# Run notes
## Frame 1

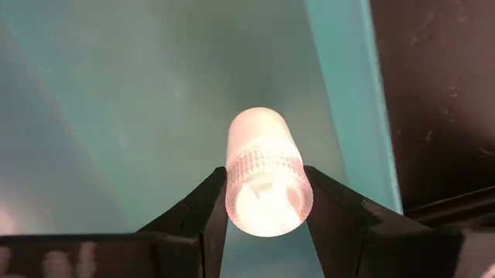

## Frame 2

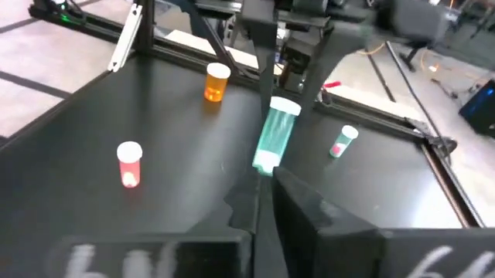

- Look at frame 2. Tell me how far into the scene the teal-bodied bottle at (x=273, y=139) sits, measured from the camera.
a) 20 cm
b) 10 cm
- a
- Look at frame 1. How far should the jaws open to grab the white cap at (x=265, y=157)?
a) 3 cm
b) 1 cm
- a
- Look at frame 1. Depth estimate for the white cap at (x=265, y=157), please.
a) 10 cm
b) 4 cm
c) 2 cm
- a
